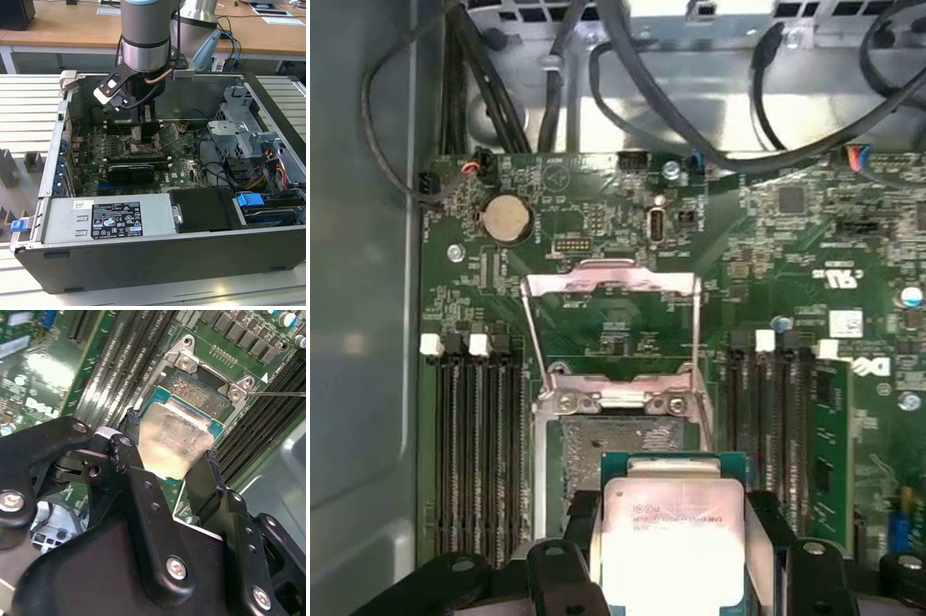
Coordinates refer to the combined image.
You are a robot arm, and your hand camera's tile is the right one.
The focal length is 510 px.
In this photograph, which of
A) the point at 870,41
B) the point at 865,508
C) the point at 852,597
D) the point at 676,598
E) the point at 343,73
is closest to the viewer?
the point at 852,597

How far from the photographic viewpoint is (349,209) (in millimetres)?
184

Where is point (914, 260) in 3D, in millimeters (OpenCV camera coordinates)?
(126, -20, 208)

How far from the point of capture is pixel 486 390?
221mm

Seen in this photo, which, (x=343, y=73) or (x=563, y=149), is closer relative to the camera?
(x=343, y=73)

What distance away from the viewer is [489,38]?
0.244 m

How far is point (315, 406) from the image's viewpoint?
16.7 cm

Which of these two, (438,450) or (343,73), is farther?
(438,450)

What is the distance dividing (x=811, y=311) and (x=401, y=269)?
6.86 inches

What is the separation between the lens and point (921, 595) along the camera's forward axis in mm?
95

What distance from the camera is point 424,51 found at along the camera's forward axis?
23.1cm

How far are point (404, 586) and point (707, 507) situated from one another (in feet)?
0.266

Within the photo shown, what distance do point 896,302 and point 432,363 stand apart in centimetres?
19.6

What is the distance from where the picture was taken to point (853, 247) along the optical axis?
0.211 m

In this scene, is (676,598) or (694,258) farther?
(694,258)

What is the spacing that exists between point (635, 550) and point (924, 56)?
9.63 inches

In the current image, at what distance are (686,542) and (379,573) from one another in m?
0.134

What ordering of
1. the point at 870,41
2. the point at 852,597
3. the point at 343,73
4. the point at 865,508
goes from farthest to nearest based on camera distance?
the point at 870,41
the point at 865,508
the point at 343,73
the point at 852,597

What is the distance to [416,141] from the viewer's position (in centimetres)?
22.7

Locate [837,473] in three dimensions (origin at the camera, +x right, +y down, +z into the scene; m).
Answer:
(0.081, 0.061, 0.181)

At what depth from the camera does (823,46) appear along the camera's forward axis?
0.758ft

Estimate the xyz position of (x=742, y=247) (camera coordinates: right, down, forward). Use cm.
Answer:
(5.4, -2.6, 21.6)

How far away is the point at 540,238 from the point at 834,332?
13.2 centimetres
